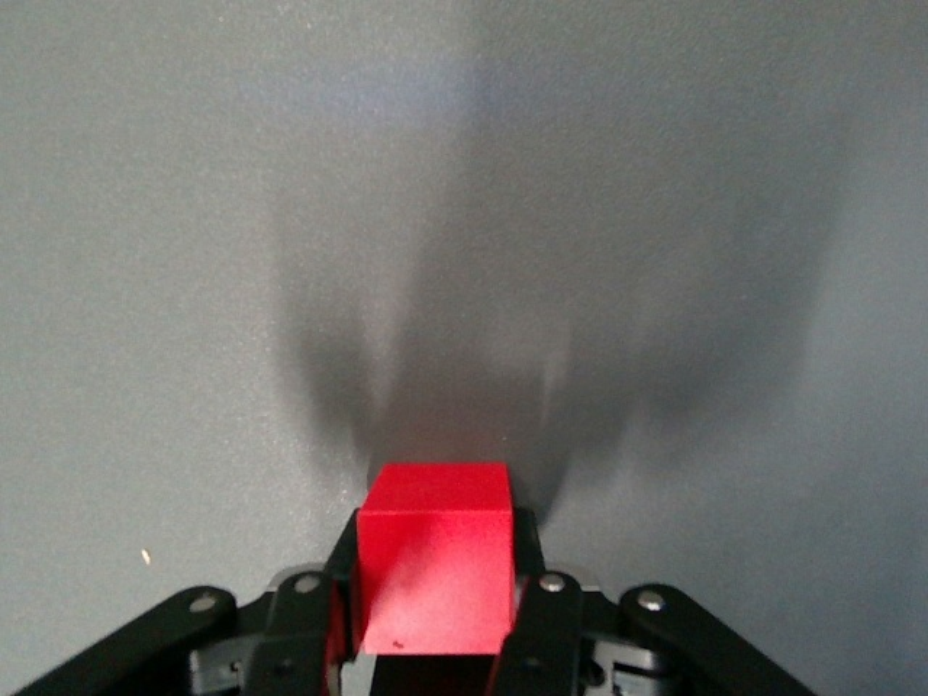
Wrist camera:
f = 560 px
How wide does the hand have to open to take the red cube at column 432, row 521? 3.5 centimetres
